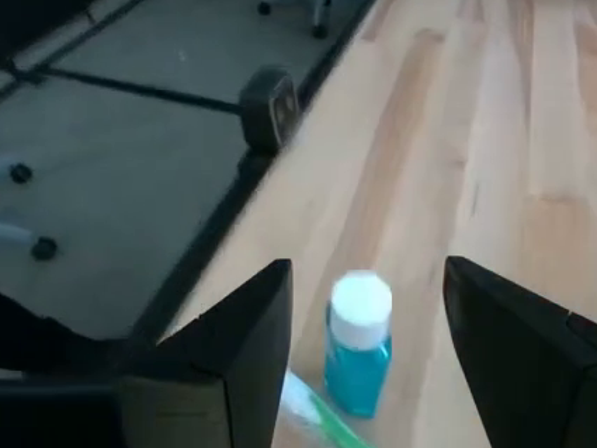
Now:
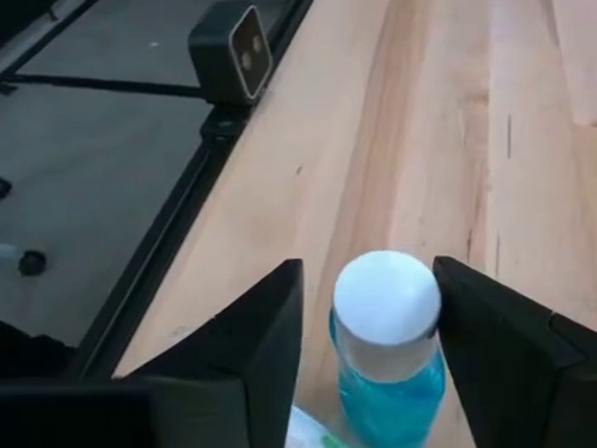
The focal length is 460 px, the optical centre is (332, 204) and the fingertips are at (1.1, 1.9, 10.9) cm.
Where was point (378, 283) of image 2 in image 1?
[360, 295]
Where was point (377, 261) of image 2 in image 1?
[359, 281]
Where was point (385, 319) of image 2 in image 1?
[360, 311]
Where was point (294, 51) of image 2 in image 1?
[316, 107]
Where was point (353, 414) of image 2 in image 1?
[332, 377]
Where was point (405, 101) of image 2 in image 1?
[400, 160]
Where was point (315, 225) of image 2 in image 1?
[318, 250]
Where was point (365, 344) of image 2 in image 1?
[348, 323]
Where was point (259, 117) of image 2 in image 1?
[283, 157]
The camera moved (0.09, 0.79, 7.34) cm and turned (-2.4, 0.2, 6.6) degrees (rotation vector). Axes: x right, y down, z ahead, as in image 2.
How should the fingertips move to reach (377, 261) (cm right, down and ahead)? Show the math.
Match in image 1: (359, 281)
Lens distortion: small, but the parallax is too slight for a reliable depth
Estimated depth ≈ 9.9 cm
Right of the camera = (x - centre x) × depth / focal length = (377 - 332) × 9.9 / 460 = 1.0 cm
Down from the camera = (y - centre y) × depth / focal length = (261 - 204) × 9.9 / 460 = 1.2 cm
From the fingertips = (right, down, depth) - fingertips = (1.0, 1.2, 9.9) - (1.1, 1.9, 10.9) = (-0.1, -0.7, -1.0) cm
Would closing now pinch that exact spot? yes
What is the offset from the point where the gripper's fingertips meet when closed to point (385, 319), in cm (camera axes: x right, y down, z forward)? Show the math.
Match in image 1: (360, 311)
Lens distortion: small, but the parallax is too slight for a reliable depth
Estimated depth ≈ 9.1 cm
Right of the camera = (x - centre x) × depth / focal length = (385 - 332) × 9.1 / 460 = 1.0 cm
Down from the camera = (y - centre y) × depth / focal length = (319 - 204) × 9.1 / 460 = 2.3 cm
From the fingertips = (right, down, depth) - fingertips = (1.0, 2.3, 9.1) - (1.1, 1.9, 10.9) = (-0.1, 0.4, -1.8) cm
Would closing now pinch that exact spot? yes
